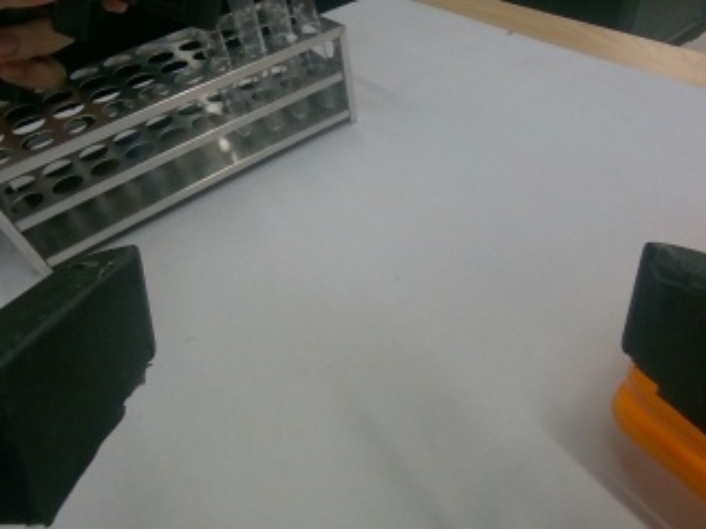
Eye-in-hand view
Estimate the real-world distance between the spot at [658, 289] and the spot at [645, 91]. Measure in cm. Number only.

35.3

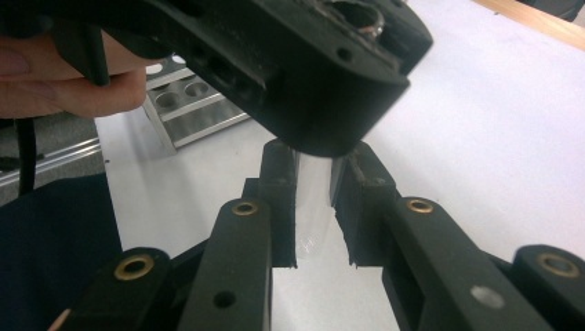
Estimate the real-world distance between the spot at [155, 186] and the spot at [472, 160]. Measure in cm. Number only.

25.4

